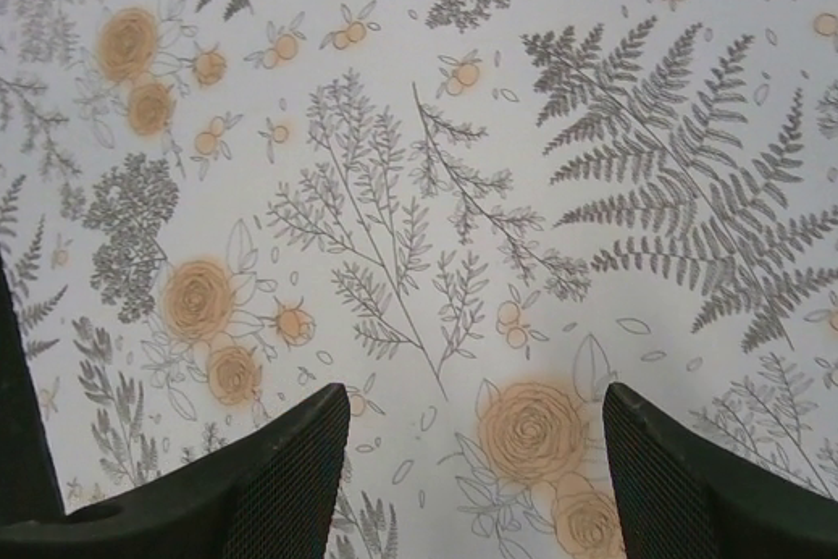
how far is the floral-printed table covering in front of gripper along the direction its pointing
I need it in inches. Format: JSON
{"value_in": 5.3}
